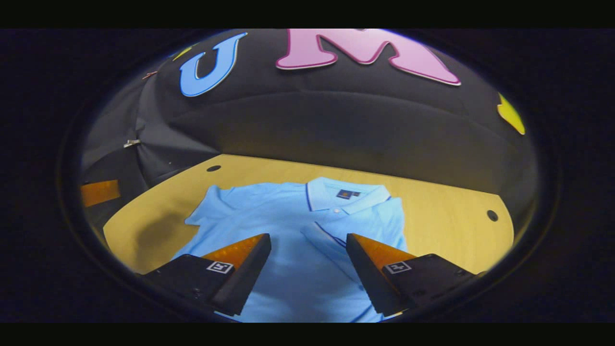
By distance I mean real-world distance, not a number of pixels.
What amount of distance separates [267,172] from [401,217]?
1.256 feet

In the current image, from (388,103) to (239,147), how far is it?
0.515m

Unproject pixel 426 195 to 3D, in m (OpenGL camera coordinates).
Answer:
(0.334, -0.034, -0.296)

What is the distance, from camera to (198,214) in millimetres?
249

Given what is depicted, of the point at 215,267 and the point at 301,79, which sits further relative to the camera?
the point at 301,79

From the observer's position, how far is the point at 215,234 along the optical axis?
8.02 inches

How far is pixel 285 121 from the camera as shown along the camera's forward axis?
35.0 centimetres

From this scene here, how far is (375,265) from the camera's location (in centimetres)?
7.8

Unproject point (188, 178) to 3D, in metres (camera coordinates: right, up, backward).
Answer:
(-0.464, 0.027, -0.407)

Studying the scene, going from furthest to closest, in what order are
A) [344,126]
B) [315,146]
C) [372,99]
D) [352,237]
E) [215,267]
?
[315,146]
[344,126]
[372,99]
[352,237]
[215,267]

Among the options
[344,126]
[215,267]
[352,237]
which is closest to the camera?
[215,267]

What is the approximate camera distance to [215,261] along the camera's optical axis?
0.071m

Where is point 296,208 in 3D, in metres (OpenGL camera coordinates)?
(-0.022, -0.051, -0.272)

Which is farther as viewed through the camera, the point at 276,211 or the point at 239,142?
the point at 239,142

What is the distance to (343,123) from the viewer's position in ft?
0.989

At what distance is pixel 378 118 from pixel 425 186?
0.281 m

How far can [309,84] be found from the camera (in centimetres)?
24.2

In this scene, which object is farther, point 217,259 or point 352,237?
point 352,237

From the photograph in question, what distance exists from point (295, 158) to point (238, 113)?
25.8 centimetres

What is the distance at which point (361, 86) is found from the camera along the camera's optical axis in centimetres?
20.7

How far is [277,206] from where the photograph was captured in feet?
0.903

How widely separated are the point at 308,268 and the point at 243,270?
11.9cm

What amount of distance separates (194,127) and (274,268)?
0.587 meters
